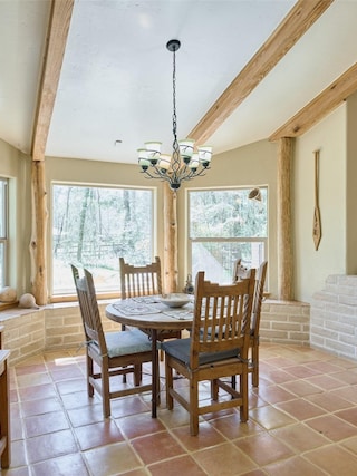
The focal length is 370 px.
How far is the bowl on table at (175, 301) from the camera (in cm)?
307.6
